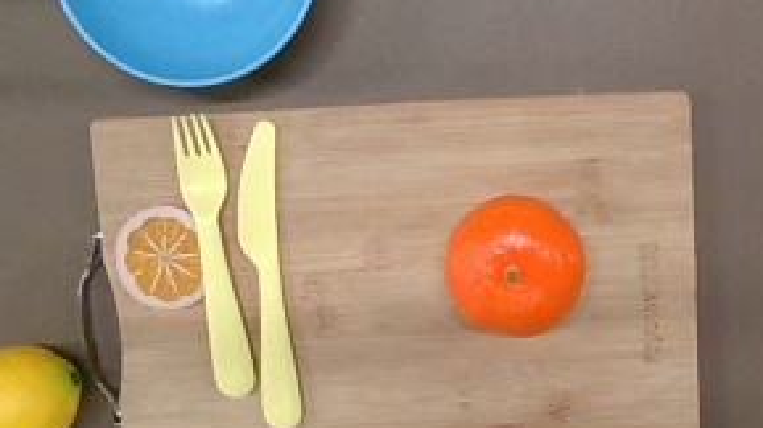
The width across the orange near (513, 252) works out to 7.0 cm.
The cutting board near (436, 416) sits 58.3 cm from the camera.
